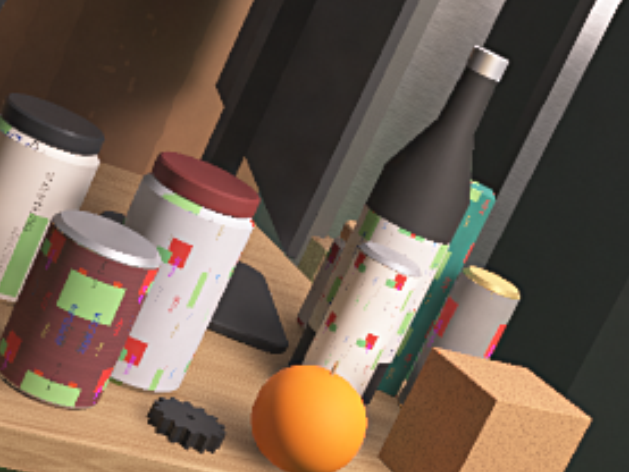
How much distance separates the camera from the jar at pixel 194,271? Tell me briefly.
About 98.2 centimetres from the camera.

closest to cam between the gear at pixel 187,425 and pixel 455,139? Tell me briefly.
The gear at pixel 187,425 is closer to the camera.

depth from camera for pixel 393,302
Tell me briefly.
It's about 111.2 centimetres away.

When you look at this picture and think about how far things are from the camera, which would you say is nearer, pixel 368,357 or the can at pixel 76,309? Tell me briefly.
The can at pixel 76,309 is nearer.

